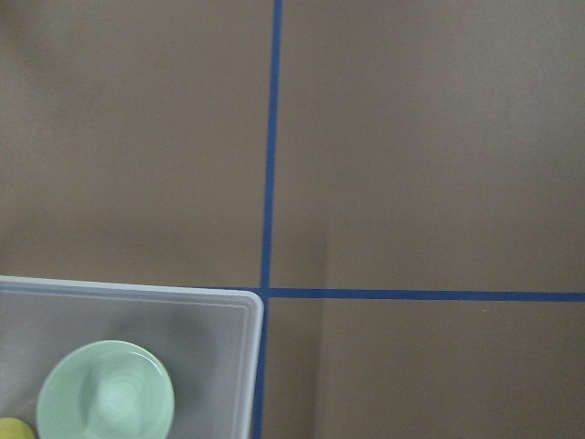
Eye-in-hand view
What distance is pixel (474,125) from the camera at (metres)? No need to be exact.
0.50 m.
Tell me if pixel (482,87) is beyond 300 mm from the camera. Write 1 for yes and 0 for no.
1
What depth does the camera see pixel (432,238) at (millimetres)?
476 mm.
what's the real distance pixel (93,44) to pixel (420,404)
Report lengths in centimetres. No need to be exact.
54 cm.
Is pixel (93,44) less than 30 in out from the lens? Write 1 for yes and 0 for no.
1
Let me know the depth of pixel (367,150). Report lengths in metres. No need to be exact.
0.49 m.
